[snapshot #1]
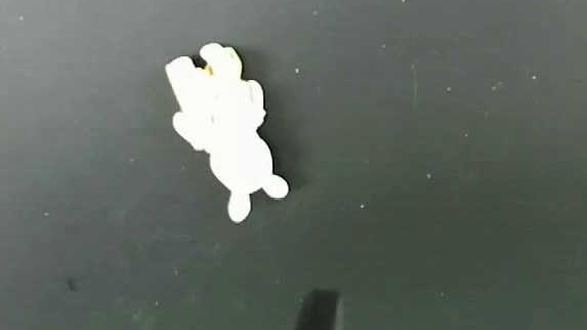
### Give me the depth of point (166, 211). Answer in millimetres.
Approximately 480 mm

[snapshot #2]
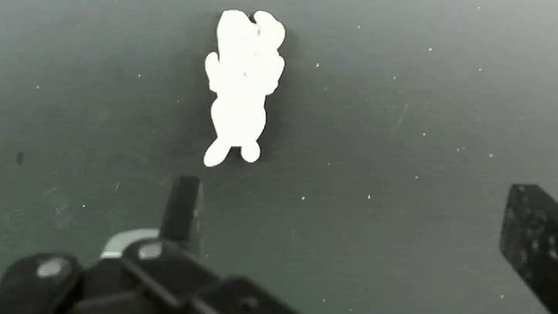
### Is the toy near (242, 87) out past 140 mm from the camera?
Yes

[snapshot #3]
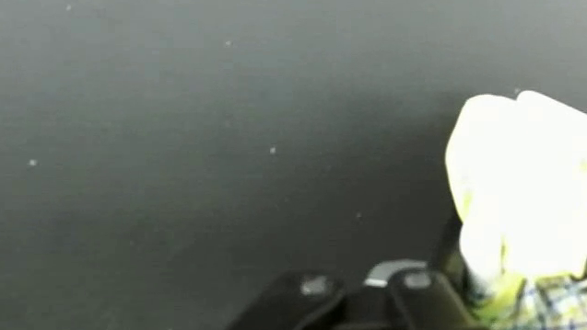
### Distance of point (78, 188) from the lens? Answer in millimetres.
Approximately 203 mm

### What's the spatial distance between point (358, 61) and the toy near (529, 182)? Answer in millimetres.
Approximately 57 mm

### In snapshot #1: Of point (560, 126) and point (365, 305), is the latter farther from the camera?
Yes

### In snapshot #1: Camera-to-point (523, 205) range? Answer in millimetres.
Approximately 470 mm

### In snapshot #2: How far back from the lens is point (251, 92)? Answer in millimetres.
Approximately 337 mm

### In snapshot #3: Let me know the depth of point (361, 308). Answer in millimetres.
Approximately 126 mm

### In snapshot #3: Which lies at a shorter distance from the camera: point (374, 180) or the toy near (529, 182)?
The toy near (529, 182)

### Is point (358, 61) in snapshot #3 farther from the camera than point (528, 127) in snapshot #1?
No

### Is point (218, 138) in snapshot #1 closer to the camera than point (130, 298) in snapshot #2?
No

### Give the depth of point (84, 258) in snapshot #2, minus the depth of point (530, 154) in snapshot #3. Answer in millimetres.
266 mm

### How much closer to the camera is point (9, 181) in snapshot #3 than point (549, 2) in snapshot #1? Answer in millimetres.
203 mm

